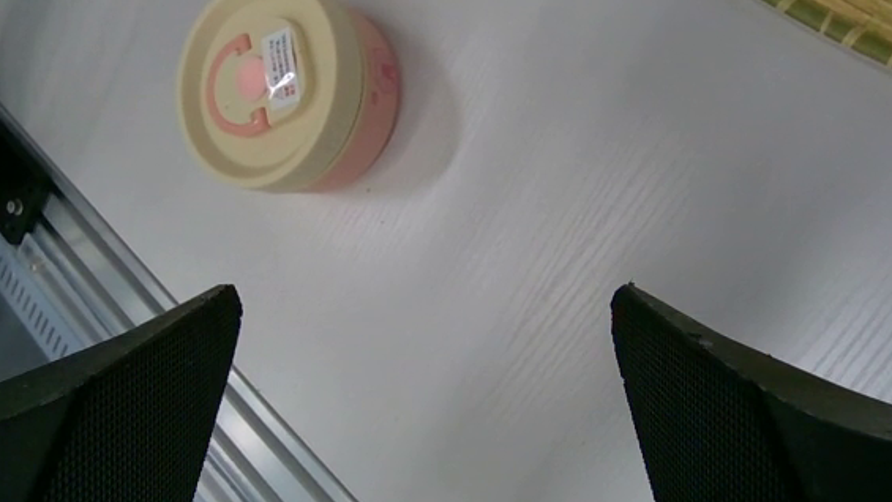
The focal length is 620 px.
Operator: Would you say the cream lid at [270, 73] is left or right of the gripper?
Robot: left
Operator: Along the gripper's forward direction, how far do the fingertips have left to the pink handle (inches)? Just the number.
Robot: 8
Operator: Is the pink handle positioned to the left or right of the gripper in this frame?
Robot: left
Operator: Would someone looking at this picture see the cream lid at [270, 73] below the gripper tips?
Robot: no
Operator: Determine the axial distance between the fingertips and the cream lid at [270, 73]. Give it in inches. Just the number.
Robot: 7
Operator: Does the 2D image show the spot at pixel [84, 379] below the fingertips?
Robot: yes
